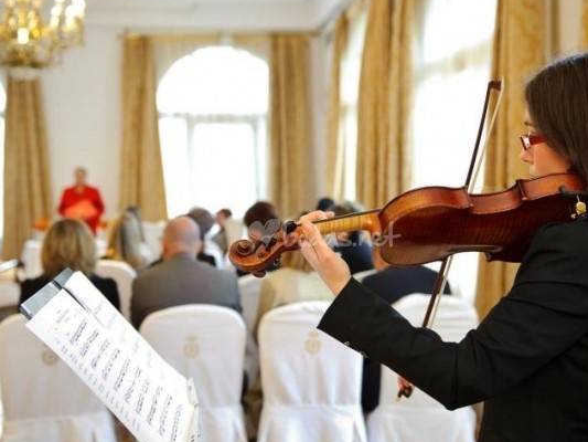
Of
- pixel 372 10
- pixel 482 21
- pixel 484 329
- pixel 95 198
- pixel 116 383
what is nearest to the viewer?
pixel 484 329

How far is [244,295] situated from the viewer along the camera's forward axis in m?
4.09

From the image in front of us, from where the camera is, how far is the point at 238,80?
10.1 m

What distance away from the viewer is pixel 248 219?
399 cm

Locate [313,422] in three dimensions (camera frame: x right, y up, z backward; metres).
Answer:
(0.08, -0.83, -2.89)

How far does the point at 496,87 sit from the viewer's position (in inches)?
56.8

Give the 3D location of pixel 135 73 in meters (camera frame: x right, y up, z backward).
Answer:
(-2.12, 1.97, -9.56)

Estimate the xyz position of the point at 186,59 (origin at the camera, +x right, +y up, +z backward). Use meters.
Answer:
(-1.49, 2.26, -9.95)

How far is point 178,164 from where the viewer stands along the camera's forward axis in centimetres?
990

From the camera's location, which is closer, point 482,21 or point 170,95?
point 482,21

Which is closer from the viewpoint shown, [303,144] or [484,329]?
[484,329]

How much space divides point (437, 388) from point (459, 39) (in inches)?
172

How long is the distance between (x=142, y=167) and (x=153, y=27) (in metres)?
1.92

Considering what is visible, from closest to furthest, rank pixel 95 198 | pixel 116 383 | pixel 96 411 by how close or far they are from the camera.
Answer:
1. pixel 116 383
2. pixel 96 411
3. pixel 95 198

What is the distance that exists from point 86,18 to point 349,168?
4182mm

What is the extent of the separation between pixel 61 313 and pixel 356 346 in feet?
1.85

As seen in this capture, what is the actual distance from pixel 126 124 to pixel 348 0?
3.49m

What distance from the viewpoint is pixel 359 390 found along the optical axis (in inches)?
114

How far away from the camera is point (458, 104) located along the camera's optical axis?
498cm

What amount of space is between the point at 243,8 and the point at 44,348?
780 cm

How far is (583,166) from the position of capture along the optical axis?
3.43ft

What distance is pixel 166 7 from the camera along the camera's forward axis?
31.5 feet

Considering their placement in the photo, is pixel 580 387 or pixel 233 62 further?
pixel 233 62
